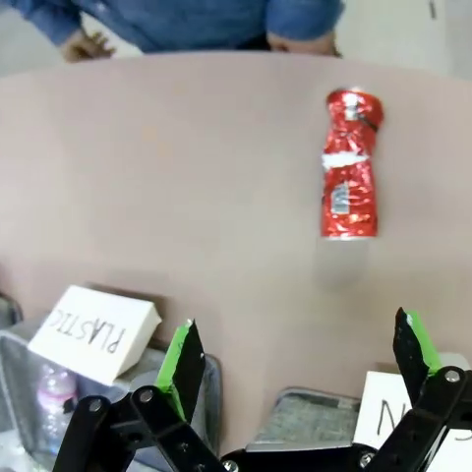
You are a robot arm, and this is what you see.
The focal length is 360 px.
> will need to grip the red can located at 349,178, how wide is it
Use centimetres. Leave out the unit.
4.3
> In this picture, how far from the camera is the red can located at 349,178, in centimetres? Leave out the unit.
29.3
